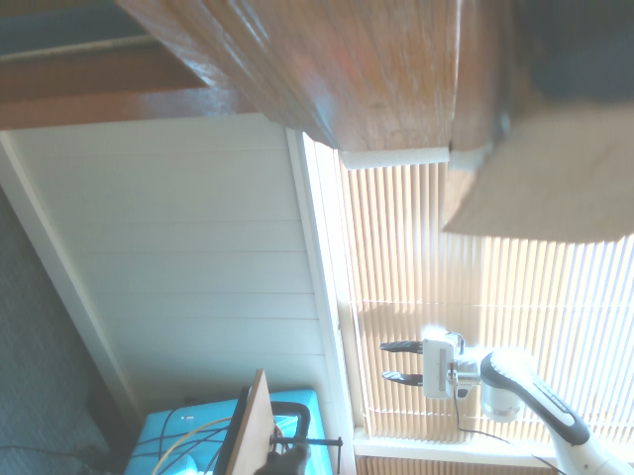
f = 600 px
- Would you say the point at (226, 384) is behind the point at (274, 288), depth-wise, from the camera's view?
= Yes
- Would you say the point at (298, 189) is behind the point at (225, 322), depth-wise, from the camera's view?
= No
- Would you say the point at (318, 427) is behind the point at (214, 171), depth-wise, from the camera's view?
= Yes
- From the camera, how far is the point at (172, 321) in m? Number only.
= 2.04
- Judging from the image, how far is the point at (318, 427) from the point at (172, 321) in m? Number only.
= 0.66
- Tell me the distance between the point at (225, 322) and the point at (214, 171). I need it in m. Number only.
= 0.59
- What's the length of the vector from the point at (274, 288) to the point at (298, 189) in m? Number only.
= 0.41
